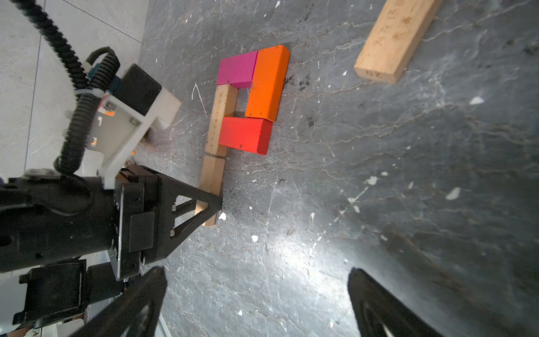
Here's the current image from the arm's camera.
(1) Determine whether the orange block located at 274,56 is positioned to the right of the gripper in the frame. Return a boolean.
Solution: true
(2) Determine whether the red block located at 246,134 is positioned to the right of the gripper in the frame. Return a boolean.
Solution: false
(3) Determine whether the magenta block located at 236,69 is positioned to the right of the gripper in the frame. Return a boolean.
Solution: false
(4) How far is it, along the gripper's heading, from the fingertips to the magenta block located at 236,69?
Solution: 16.5 cm
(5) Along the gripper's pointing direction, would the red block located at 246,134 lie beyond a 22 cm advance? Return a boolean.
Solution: false
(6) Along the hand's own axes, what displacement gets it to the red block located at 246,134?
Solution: left 1.5 cm / up 3.3 cm / forward 11.8 cm
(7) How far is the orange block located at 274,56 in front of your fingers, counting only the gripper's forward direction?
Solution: 13.2 cm
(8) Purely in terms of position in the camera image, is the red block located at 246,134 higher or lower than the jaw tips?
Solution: higher
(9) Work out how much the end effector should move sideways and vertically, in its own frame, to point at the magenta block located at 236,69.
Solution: left 2.7 cm / up 8.6 cm
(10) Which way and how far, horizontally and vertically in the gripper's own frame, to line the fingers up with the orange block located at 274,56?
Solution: right 1.1 cm / up 9.6 cm
